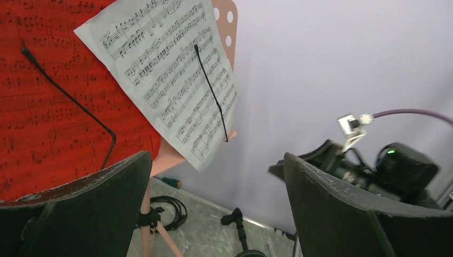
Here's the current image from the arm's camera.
If a tracker's offset is estimated x minus true x (rightward positive), and it put the estimate on the red page seen at <55, 142> when the truth was the white page seen at <142, 35>, is the offset negative or positive? Answer in JSON. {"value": "negative"}
Would a gripper nudging the white page seen at <142, 35> straight to the image's vertical midline push it left or right? Answer in JSON. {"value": "right"}
For a loop over y counting up from 0 in top-left-origin pixel coordinates, which is reached first, the red page seen at <55, 142> or the white page seen at <142, 35>? Answer in JSON. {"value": "the white page"}
